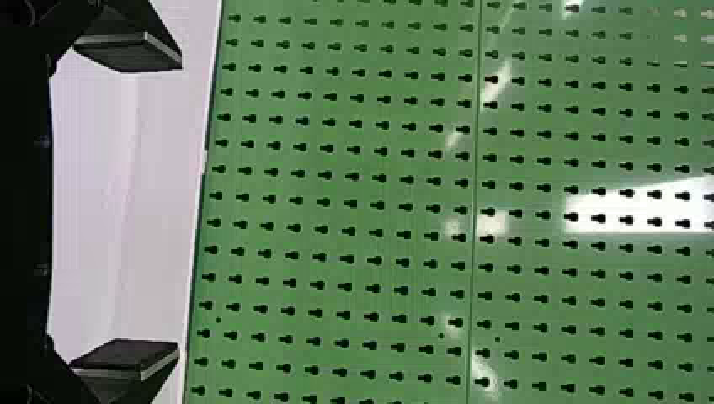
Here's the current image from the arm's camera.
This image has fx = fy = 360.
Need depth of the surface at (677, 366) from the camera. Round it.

0.51 m

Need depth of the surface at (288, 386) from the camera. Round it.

0.53 m

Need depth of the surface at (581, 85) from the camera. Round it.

0.55 m

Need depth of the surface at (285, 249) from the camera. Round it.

0.54 m

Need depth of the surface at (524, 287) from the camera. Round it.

0.53 m

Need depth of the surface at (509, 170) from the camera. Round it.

0.54 m

